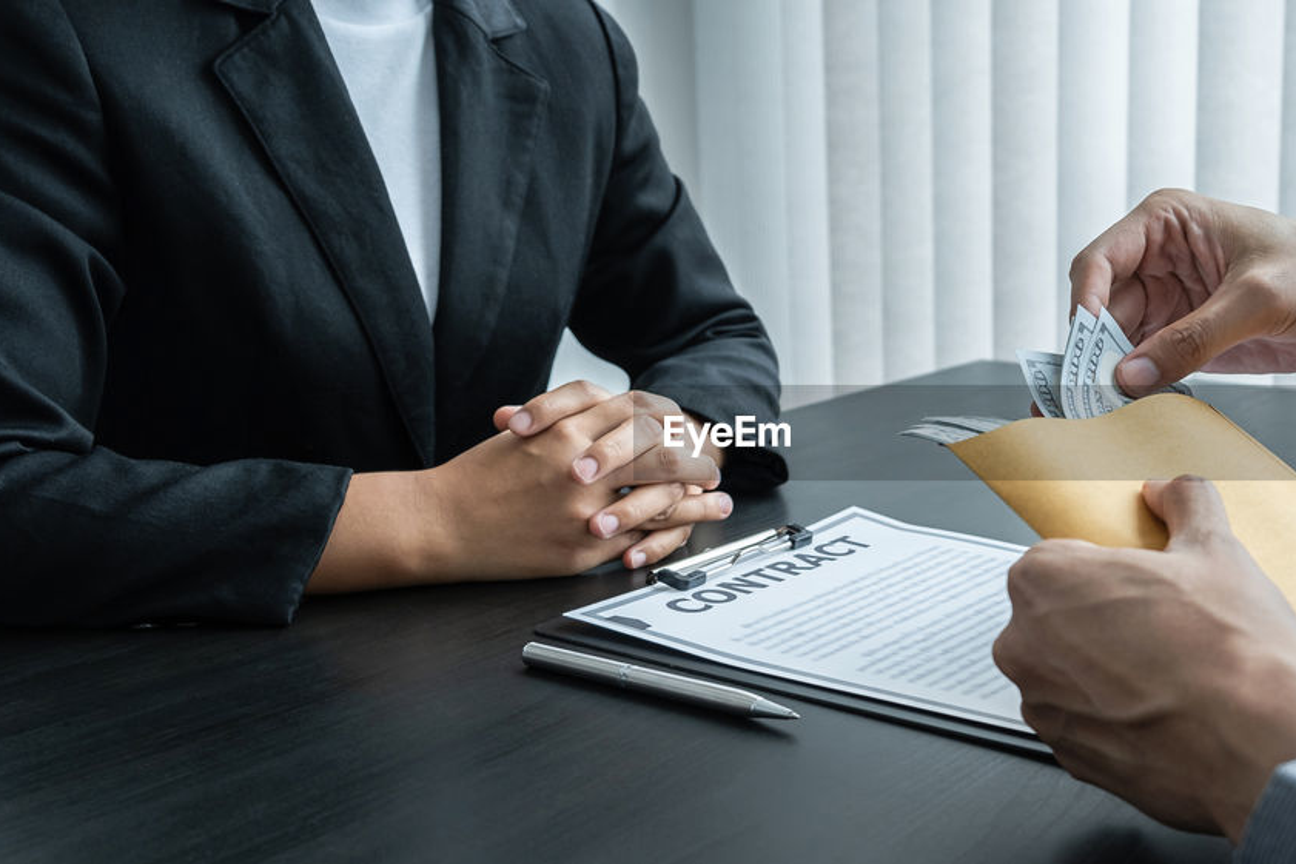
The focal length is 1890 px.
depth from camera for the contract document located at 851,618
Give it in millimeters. 881 millimeters
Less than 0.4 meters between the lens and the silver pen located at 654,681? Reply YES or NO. NO
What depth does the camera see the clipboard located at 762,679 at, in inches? 32.0 inches
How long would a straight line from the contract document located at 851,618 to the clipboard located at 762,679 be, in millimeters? 80 millimeters
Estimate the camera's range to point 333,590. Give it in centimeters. 93.3 centimeters
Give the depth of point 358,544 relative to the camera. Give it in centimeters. 92.3 centimeters
